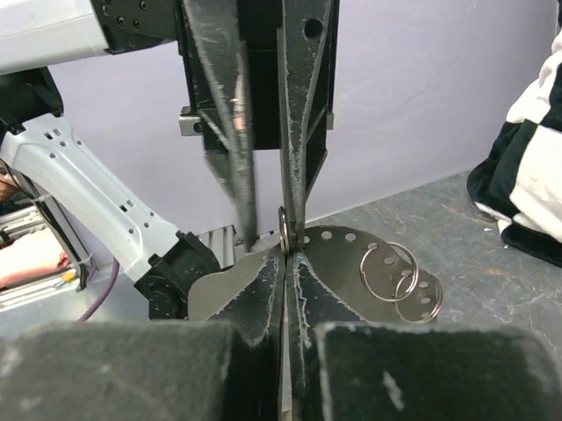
Q1. What is the direct line distance between the point at 287,72 and the point at 427,72?
A. 129 cm B. 66 cm
A1. B

Q2. What is the direct line distance between the point at 36,65 and the point at 324,70?
A. 18 cm B. 28 cm C. 45 cm
A2. B

Q3. What is the direct line distance between the point at 409,85 and the point at 31,227?
A. 105 cm B. 42 cm C. 66 cm D. 26 cm
A3. A

